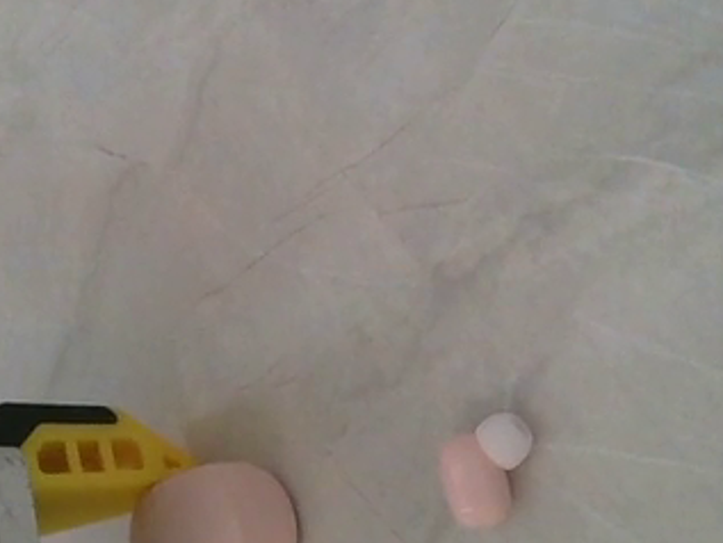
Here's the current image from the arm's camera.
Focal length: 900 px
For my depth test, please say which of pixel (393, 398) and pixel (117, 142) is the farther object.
pixel (117, 142)
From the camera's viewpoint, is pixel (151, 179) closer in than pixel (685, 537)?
no
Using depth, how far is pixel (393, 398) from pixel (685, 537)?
7.8 cm
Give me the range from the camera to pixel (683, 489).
17.9 cm
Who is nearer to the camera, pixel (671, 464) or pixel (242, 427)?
pixel (671, 464)
